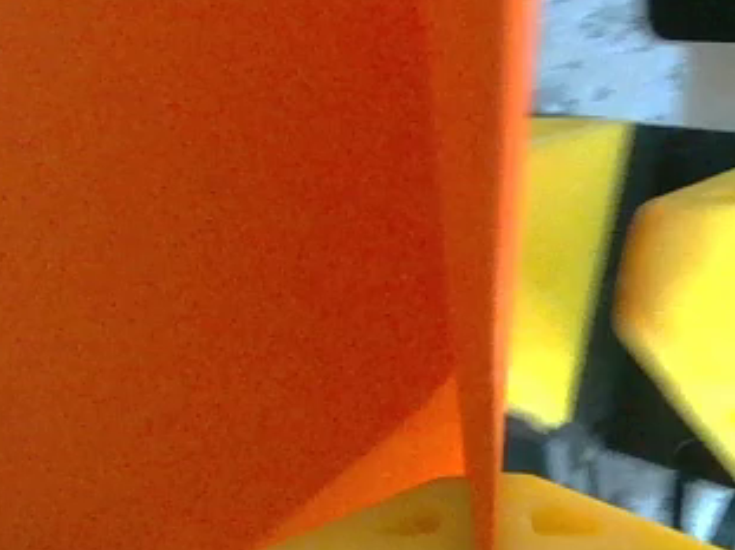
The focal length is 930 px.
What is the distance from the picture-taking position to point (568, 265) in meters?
0.16

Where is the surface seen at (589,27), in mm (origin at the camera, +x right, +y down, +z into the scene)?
(187, -208, 750)

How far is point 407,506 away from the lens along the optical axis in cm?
8.4

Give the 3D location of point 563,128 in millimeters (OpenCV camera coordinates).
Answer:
(34, -25, 157)

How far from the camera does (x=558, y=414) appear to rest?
0.541ft

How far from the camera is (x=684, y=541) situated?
0.244 feet

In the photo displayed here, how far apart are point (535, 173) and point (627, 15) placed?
646 mm

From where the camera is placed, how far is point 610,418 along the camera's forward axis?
0.18 m

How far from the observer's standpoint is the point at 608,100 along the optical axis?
2.441 ft

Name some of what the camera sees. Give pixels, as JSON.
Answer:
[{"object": "paper", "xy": [124, 83]}]

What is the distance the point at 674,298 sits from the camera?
10.8 centimetres

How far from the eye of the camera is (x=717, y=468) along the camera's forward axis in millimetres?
169
